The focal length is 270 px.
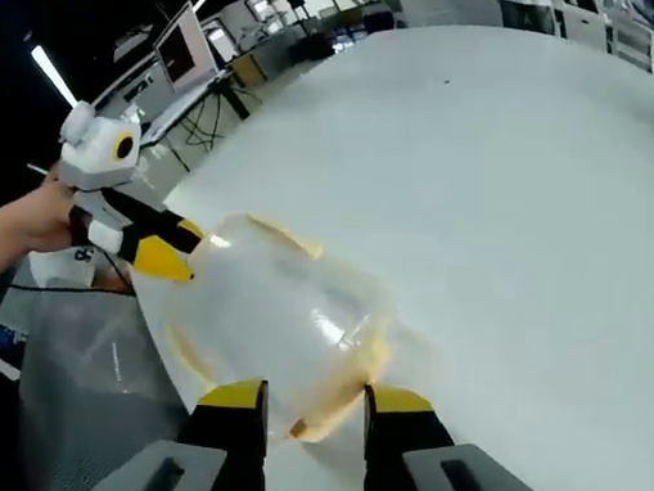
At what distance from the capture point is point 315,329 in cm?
18.2

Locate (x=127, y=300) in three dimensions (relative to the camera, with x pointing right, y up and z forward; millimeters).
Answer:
(-340, -88, 369)

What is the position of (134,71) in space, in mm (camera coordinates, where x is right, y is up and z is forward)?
(-3543, 3439, 3400)

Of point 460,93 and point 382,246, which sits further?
point 460,93

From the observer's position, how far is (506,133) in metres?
0.259

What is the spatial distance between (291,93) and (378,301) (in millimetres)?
661

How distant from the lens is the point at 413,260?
21.8 centimetres

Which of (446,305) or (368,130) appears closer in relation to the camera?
(446,305)

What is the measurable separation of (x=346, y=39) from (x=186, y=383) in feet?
16.833

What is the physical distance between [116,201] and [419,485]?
0.997 ft

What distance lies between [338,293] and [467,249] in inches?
4.37

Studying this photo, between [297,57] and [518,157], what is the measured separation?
16.703 feet

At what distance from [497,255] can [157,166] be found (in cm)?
408.6

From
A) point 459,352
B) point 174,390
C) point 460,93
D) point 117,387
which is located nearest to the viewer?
point 459,352

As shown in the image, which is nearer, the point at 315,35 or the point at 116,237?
the point at 116,237

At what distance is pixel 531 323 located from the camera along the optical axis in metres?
0.146

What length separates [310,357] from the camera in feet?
0.563

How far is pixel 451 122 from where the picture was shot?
0.308 metres

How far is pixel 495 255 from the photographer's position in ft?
0.617

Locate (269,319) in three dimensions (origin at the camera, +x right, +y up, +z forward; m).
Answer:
(-0.041, -0.053, 0.188)

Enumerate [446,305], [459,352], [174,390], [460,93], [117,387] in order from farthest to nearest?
[460,93] > [174,390] > [117,387] > [446,305] > [459,352]

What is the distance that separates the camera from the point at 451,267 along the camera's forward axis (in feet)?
0.653

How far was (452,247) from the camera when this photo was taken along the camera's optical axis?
20.9 cm
